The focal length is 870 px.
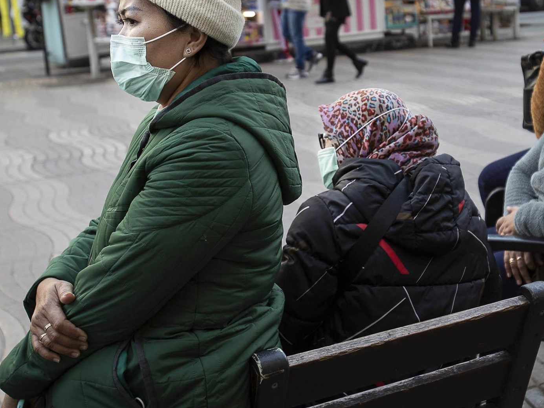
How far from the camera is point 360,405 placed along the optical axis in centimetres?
195

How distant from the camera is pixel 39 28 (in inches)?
833

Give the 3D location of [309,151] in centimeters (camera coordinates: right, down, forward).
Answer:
(33, -46, 765)

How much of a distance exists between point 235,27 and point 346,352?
2.66 ft

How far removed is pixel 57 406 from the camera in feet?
6.25

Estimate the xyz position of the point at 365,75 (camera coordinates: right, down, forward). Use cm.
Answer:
(133, -182, 1230)

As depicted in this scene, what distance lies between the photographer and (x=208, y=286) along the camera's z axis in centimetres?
187

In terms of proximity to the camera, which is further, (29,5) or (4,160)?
(29,5)

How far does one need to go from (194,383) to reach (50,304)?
35 centimetres

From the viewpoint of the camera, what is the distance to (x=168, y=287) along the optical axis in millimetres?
1810

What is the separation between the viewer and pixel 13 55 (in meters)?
20.5

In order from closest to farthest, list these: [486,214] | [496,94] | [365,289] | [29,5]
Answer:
[365,289]
[486,214]
[496,94]
[29,5]

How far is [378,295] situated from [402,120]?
535 millimetres

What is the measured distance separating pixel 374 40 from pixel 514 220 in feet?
42.2

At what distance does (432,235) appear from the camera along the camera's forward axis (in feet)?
7.43

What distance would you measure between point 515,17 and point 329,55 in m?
5.60

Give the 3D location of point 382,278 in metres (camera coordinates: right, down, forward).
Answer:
(0.29, 0.20, 2.28)

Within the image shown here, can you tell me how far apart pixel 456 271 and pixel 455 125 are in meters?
6.13

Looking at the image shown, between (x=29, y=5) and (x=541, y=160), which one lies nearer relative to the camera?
(x=541, y=160)

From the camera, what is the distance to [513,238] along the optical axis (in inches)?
116

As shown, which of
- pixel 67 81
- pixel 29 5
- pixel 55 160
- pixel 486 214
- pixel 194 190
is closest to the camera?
pixel 194 190

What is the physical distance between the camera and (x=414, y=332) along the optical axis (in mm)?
1907

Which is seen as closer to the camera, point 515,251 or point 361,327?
point 361,327
